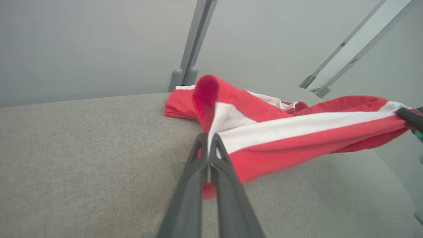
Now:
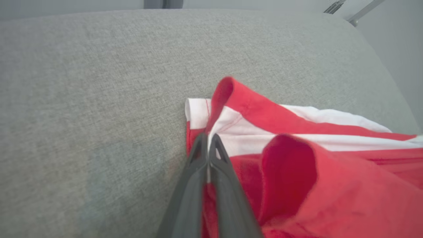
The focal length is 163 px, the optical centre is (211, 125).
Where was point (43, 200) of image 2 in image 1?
[147, 148]
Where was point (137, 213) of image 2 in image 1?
[176, 157]
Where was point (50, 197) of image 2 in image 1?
[149, 147]
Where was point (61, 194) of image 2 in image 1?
[152, 147]
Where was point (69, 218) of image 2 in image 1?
[155, 154]
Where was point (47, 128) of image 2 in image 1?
[148, 129]
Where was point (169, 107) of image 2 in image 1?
[188, 127]
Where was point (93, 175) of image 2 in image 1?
[162, 144]
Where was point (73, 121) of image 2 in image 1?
[155, 128]
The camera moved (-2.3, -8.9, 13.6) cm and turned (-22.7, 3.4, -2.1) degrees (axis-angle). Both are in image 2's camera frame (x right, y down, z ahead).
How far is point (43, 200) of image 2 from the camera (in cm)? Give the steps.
In image 1: (147, 148)
Lens distortion: too large to triangulate
Estimated depth ≈ 6.6 cm
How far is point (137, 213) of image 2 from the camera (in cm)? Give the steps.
In image 1: (176, 157)
Lens distortion: small
Corrected for the turn = (176, 157) rotated by (22.7, -3.4, 2.1) degrees = (166, 90)
Disparity in y = 90 - 213 = -123 px
Pixels from centre = 90 - 125 = -35 px
Depth = (focal length * move down - pixels from centre * move ahead) / disparity = (163 * (-8.9) - (-35) * 13.6) / (-123) = (-1450.7 - (-476)) / (-123) = -974.7 / (-123) = 7.9 cm
